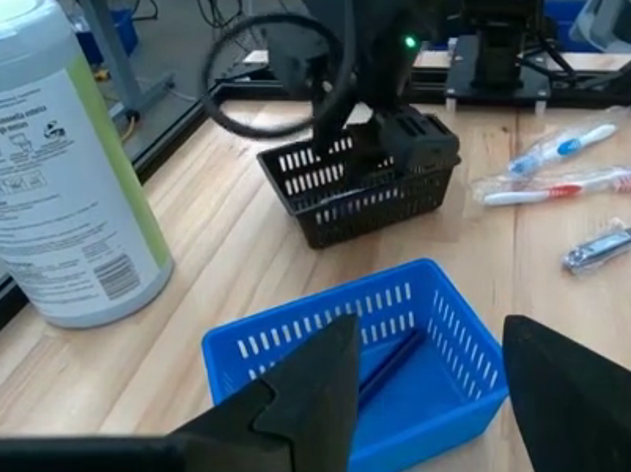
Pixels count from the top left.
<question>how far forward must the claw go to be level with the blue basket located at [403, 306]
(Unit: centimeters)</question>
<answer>about 22.1 cm</answer>
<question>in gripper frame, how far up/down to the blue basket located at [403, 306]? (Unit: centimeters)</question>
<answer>down 9.8 cm</answer>
